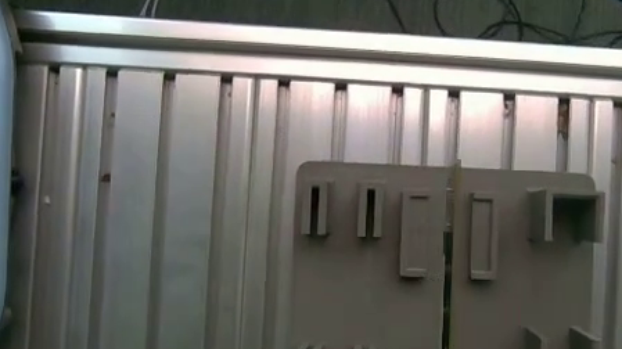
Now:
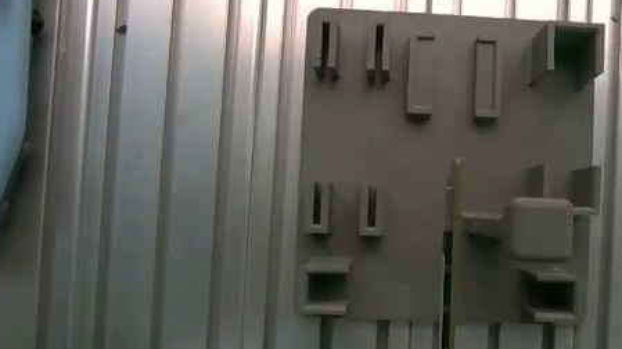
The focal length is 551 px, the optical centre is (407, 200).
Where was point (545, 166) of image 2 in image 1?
[542, 339]
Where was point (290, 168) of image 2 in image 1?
[279, 325]
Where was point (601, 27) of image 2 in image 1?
[602, 193]
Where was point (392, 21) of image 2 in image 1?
[384, 176]
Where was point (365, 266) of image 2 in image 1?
out of view
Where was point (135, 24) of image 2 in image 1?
[119, 173]
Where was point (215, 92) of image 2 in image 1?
[202, 246]
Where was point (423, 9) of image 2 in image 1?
[417, 157]
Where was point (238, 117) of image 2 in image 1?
[226, 272]
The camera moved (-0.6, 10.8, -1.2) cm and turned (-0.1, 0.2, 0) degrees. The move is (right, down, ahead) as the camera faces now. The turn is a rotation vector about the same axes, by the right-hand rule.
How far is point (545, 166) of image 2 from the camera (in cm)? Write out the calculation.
Match in image 1: (542, 339)
Lens distortion: small
With the camera's turn undone = (542, 339) rotated by (0.1, -0.2, 0) degrees = (540, 338)
Disparity in y = 338 − 166 = 172 px
Pixels from centre = 338 − 200 = 138 px
Depth = (focal length × move down − pixels from centre × move ahead) / disparity = (551 × 10.8 − 138 × (-1.2)) / 172 = (5950.8 − (-165.6)) / 172 = 6116.4 / 172 = 35.6 cm
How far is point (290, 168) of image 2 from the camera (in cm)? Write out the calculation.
Match in image 1: (279, 325)
Lens distortion: small
With the camera's turn undone = (279, 325) rotated by (0.1, -0.2, 0) degrees = (277, 324)
Disparity in y = 324 − 168 = 156 px
Pixels from centre = 324 − 200 = 124 px
Depth = (focal length × move down − pixels from centre × move ahead) / disparity = (551 × 10.8 − 124 × (-1.2)) / 156 = (5950.8 − (-148.8)) / 156 = 6099.6 / 156 = 39.1 cm
